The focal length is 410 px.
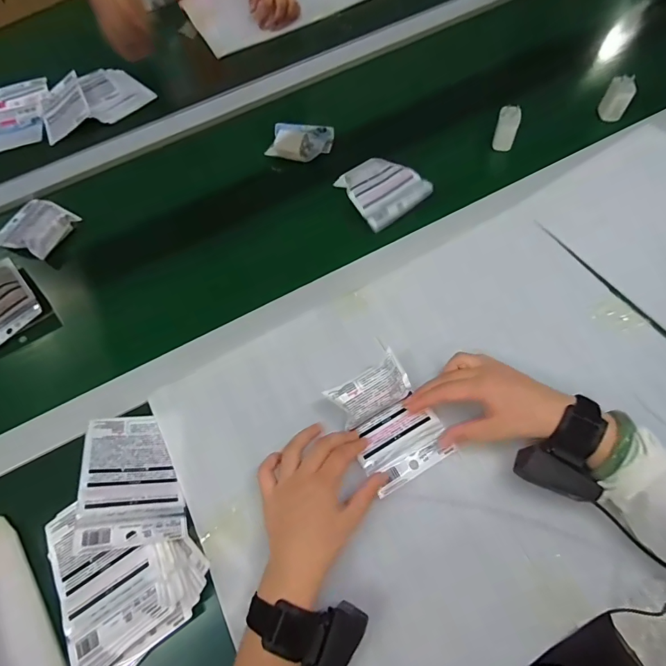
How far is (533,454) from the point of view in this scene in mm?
383

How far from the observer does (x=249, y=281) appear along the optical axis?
0.595 m

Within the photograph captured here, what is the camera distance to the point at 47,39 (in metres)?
1.006

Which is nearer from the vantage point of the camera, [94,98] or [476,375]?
[476,375]

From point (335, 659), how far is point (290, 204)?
55.3cm

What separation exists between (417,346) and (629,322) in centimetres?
23.6

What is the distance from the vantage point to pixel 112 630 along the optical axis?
363 millimetres

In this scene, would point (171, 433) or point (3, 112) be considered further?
point (3, 112)

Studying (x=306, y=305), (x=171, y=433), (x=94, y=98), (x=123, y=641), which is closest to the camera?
(x=123, y=641)

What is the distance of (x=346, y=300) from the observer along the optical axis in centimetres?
51.4

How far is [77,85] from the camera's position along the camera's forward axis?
2.414 ft

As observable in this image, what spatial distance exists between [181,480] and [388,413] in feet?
0.771

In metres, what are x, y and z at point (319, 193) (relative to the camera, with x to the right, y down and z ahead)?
(-0.021, -0.212, 0.621)

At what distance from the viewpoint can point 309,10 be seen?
0.827 metres

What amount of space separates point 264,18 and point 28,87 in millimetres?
490

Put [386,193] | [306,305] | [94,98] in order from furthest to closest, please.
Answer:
[94,98] > [386,193] > [306,305]

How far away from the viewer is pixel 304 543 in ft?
1.147

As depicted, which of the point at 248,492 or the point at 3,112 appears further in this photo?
the point at 3,112

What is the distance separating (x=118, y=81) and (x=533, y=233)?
782mm

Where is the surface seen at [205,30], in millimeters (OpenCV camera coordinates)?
(-260, -613, 825)

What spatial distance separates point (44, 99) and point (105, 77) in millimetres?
134

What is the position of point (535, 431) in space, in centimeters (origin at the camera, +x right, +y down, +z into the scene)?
(19.1, 9.3, 38.5)

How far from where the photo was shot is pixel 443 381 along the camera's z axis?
1.403 feet
